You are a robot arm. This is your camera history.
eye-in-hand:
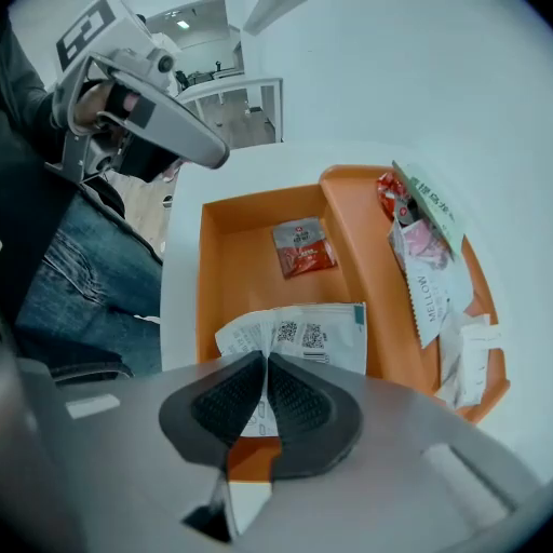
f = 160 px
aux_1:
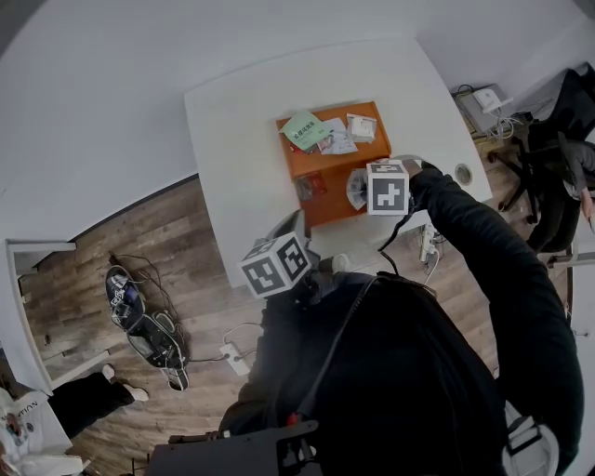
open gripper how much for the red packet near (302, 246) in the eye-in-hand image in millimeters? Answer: Roughly 59 mm
